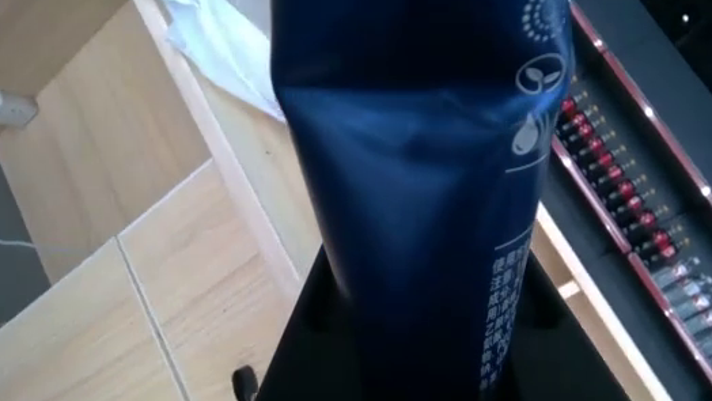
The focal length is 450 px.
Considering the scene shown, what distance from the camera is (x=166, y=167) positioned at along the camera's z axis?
105.5 centimetres

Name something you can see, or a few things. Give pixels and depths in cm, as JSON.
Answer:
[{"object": "tube", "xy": [425, 173], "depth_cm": 5.3}]

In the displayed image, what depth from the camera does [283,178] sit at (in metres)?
0.407

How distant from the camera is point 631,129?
6.125 ft

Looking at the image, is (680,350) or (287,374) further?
(680,350)

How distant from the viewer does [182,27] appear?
1.216 feet

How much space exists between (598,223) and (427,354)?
2.200 m

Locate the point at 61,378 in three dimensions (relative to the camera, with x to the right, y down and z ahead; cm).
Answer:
(-28.4, 17.3, 44.2)

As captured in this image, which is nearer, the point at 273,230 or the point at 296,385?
the point at 296,385

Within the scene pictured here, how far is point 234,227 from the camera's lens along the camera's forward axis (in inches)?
14.10

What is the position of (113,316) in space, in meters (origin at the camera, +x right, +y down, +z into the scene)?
(-0.218, 0.105, 0.412)

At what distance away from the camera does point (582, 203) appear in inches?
78.80

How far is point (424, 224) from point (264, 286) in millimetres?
306

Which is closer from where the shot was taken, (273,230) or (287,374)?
(287,374)

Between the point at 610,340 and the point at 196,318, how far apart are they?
566 millimetres

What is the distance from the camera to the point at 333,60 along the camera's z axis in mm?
53

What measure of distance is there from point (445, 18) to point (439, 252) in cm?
2.8

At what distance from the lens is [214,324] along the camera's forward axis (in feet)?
1.192
